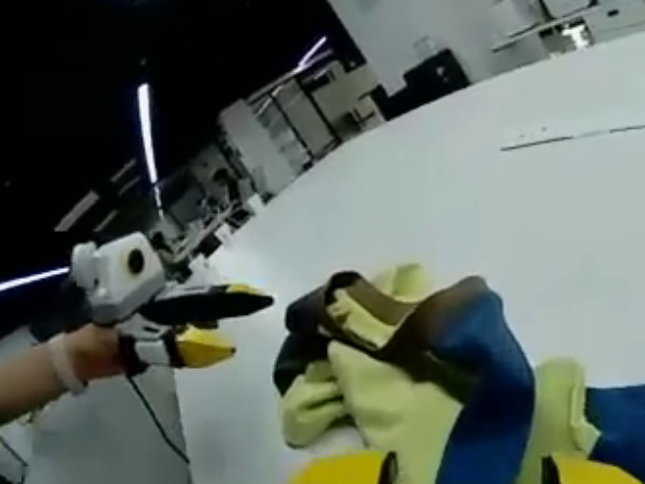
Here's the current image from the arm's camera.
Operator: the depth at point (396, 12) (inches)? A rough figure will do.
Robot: 107 inches.
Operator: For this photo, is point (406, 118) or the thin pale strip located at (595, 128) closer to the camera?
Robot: The thin pale strip located at (595, 128).
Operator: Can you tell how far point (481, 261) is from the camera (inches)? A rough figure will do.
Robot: 13 inches.
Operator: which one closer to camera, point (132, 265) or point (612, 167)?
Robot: Point (612, 167).
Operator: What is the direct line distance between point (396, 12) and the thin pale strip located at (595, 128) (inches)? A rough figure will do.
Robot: 110 inches.
